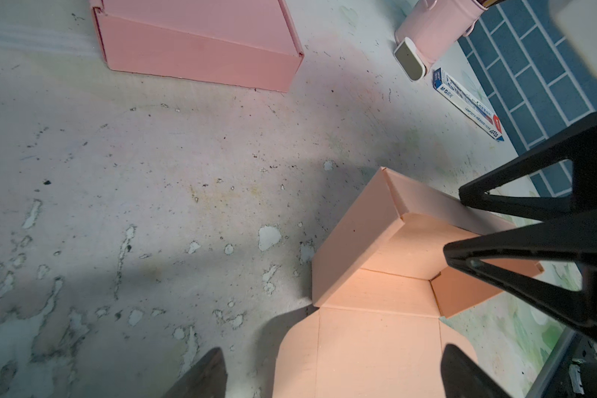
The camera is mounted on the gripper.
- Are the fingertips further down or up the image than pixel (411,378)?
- up
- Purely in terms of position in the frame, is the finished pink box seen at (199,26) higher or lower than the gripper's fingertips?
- higher
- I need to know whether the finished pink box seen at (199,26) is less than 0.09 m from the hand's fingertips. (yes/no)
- no
